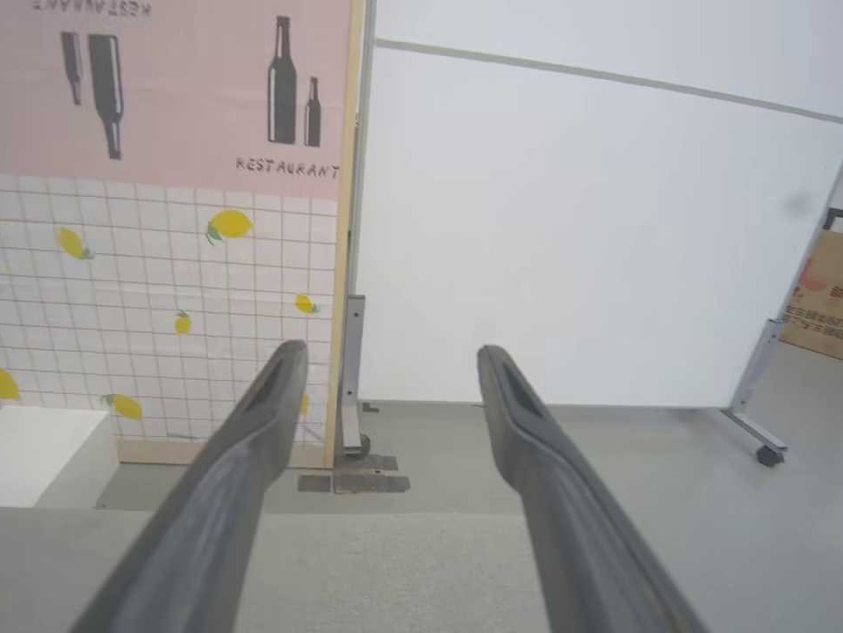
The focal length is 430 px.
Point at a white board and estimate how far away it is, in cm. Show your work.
Position in the image: (593, 207)
Edge pixels: (574, 402), (614, 82)
Apparent span = sqrt((614 - 574)^2 + (402 - 82)^2) = 322 px
True span ≈ 77.1 cm
Distance = focal length * true span / apparent span = 430 * 77.1 / 322 = 103.0 cm
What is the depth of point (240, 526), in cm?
7.0
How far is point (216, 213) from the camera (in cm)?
75.7
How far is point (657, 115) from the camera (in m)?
0.884
